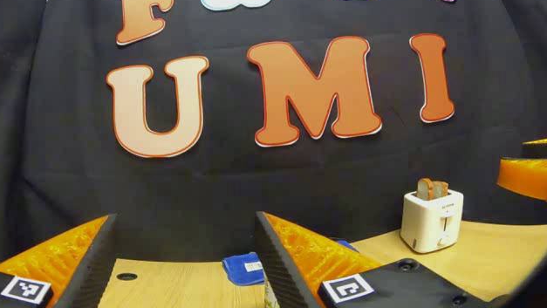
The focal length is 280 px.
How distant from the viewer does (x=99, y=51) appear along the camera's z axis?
715 mm

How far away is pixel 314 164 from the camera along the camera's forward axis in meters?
0.747

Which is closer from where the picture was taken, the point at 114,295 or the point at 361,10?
the point at 114,295

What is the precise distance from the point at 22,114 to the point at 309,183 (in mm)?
901

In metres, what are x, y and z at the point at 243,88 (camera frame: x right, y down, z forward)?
(-0.075, -0.193, 0.709)

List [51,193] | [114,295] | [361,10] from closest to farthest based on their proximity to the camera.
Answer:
[114,295], [51,193], [361,10]

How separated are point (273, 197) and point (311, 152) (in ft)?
0.539

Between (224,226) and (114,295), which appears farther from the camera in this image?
(224,226)

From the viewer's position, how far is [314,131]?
73.3 cm

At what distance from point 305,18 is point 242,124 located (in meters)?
0.413

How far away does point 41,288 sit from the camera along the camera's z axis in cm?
6.1

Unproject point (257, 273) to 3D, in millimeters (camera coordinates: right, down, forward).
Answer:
(-14, 338, 642)

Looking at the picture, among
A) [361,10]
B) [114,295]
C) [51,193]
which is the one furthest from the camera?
[361,10]

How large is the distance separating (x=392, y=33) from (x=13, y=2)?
4.356ft

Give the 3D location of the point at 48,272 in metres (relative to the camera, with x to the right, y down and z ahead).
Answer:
(-0.078, 0.060, 0.074)

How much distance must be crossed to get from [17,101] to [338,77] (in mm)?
984

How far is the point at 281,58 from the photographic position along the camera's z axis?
2.352 feet

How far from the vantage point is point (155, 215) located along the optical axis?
2.287 ft

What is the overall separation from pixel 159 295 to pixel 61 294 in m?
0.581

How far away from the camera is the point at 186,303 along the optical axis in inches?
19.74

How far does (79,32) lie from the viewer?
27.97 inches

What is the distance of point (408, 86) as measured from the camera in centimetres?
77.2

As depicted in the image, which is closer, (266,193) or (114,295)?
(114,295)
